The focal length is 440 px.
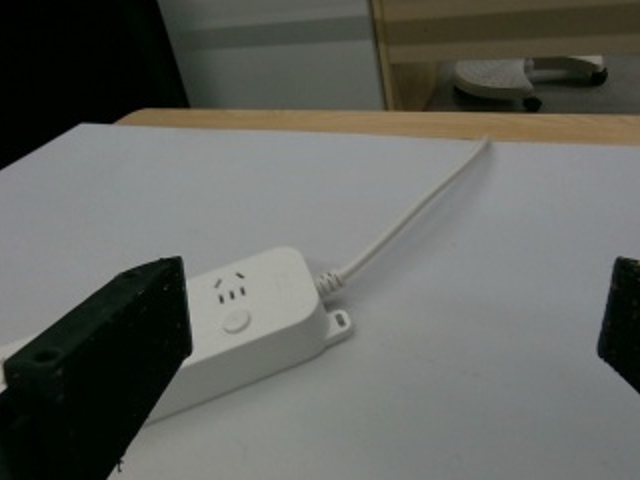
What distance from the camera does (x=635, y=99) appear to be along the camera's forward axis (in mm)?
1549

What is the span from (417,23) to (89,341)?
148.2 centimetres

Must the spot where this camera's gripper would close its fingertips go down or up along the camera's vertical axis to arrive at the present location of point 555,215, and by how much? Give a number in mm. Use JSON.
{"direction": "up", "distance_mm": 23}

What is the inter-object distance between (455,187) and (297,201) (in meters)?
0.130

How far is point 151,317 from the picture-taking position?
0.264ft

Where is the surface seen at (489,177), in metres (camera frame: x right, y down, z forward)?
(0.134, -0.050, 0.334)

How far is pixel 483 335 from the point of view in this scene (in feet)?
0.740

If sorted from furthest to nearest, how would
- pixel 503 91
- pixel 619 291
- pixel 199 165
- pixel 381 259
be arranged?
pixel 503 91 > pixel 199 165 > pixel 381 259 > pixel 619 291

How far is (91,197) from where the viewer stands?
0.467m

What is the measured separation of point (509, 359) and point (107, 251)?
0.321m

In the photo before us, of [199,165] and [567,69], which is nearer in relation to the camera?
[199,165]

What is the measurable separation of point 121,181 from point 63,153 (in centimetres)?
17.8

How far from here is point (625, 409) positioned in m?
0.178

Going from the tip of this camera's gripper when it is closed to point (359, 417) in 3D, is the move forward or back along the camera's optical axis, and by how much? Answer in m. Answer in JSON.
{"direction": "forward", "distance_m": 0.096}

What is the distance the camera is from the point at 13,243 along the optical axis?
423 mm

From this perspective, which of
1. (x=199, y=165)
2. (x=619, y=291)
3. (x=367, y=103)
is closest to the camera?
(x=619, y=291)

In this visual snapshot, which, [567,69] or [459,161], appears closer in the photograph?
[459,161]

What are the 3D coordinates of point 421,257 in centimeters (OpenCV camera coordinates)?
(6.7, 1.1, 28.3)

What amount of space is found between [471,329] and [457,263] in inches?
2.07

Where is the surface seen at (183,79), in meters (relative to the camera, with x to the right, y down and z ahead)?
(-0.525, -0.621, 1.711)

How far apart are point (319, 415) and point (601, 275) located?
0.174 meters

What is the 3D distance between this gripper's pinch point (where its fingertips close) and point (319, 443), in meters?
0.128

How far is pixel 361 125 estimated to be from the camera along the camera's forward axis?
501mm

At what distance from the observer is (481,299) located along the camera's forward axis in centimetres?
24.5

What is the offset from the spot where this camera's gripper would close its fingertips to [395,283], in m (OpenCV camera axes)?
(0.031, 0.021, 0.159)

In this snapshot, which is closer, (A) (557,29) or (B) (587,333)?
(B) (587,333)

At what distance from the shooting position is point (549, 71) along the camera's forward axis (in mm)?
1807
